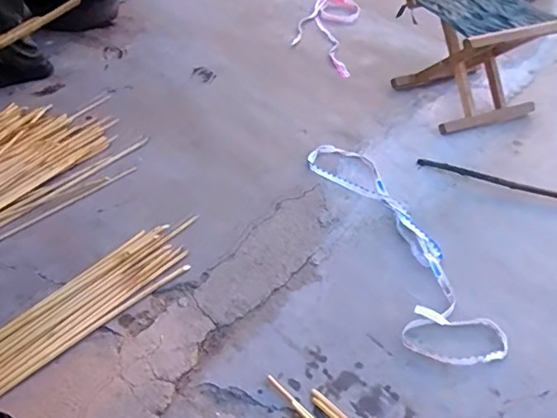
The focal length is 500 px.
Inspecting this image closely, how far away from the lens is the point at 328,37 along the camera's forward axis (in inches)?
64.07

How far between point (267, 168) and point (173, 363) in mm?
530

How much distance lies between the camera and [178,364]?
858 millimetres

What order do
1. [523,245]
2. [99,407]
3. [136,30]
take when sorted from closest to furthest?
1. [99,407]
2. [523,245]
3. [136,30]

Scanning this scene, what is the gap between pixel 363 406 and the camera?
2.651 ft

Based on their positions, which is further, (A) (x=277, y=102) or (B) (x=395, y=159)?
(A) (x=277, y=102)

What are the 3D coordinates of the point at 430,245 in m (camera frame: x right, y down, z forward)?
(0.313, 0.076, 1.027)

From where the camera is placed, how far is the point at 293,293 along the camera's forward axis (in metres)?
0.966

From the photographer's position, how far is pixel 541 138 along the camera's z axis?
4.139 ft

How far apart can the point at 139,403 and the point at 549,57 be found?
1542 mm

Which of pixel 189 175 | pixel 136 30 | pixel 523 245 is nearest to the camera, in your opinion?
pixel 523 245

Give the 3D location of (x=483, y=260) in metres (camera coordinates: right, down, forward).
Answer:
(0.415, 0.105, 1.008)

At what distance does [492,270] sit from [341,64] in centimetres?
80.0

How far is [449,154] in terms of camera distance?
4.025ft

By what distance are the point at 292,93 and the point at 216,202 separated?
47.7cm

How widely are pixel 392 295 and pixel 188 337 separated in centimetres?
39.1

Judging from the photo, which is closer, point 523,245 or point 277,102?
point 523,245

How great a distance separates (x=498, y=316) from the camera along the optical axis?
917mm

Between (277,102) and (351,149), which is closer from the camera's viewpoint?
(351,149)

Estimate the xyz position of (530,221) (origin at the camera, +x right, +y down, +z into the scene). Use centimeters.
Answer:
(55.1, 2.8, 108.6)

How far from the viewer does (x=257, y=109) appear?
1389mm

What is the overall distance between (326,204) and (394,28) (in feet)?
2.752

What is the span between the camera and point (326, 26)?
1.681m
